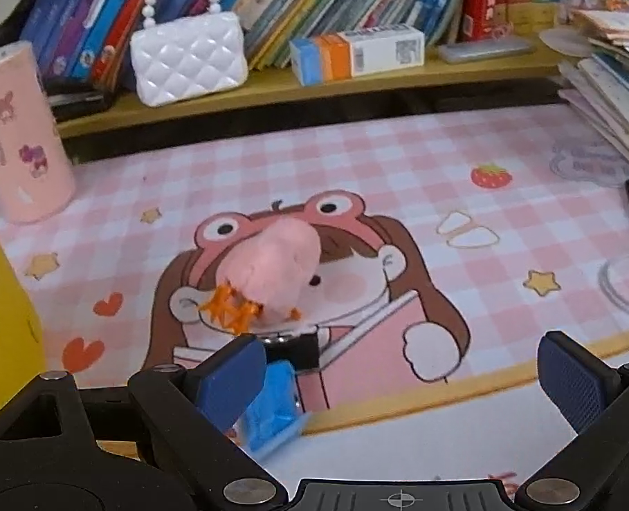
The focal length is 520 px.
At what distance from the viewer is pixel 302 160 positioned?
485 mm

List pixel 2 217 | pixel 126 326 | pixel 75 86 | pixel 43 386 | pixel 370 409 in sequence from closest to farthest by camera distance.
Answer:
pixel 43 386
pixel 370 409
pixel 126 326
pixel 2 217
pixel 75 86

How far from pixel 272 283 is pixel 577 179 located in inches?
11.50

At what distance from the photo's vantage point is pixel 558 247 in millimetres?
348

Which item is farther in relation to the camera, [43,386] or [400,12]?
[400,12]

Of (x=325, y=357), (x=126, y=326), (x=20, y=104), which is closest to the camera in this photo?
(x=325, y=357)

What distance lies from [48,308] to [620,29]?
1.745 ft

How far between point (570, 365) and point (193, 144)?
1.606 ft

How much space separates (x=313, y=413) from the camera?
0.899 ft

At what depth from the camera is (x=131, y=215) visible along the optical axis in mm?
448

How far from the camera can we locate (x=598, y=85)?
0.429 meters

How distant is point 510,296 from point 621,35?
25.6 cm

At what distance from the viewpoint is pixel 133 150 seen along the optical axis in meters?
0.582

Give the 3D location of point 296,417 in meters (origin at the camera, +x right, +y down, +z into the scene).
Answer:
(-0.011, 0.084, 0.260)

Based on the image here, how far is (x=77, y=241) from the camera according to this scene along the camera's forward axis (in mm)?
426

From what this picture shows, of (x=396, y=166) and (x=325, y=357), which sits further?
(x=396, y=166)

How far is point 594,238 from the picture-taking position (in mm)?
350

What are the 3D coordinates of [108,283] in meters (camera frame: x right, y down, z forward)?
(-0.161, 0.023, 0.379)

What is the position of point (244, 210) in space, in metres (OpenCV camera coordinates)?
(-0.059, -0.037, 0.431)

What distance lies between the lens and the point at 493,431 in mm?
247

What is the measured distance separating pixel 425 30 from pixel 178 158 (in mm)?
322

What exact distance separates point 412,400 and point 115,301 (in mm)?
224
